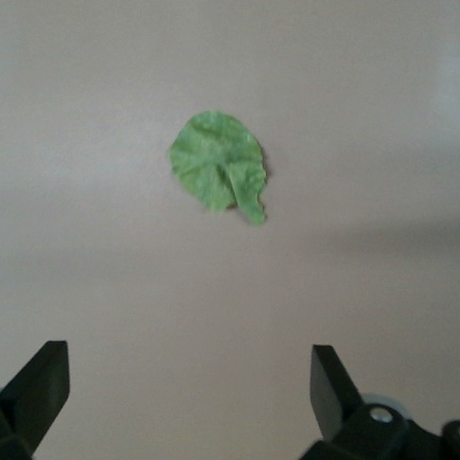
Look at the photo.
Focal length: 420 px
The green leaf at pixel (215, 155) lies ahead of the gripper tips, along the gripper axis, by 32 centimetres.
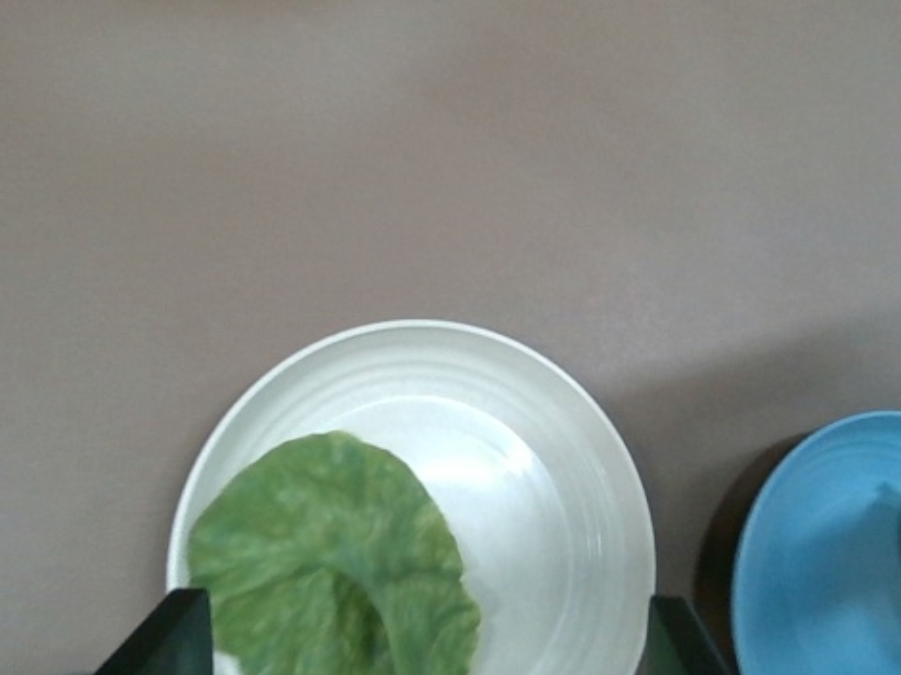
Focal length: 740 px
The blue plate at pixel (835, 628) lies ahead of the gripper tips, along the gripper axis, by 18 centimetres.
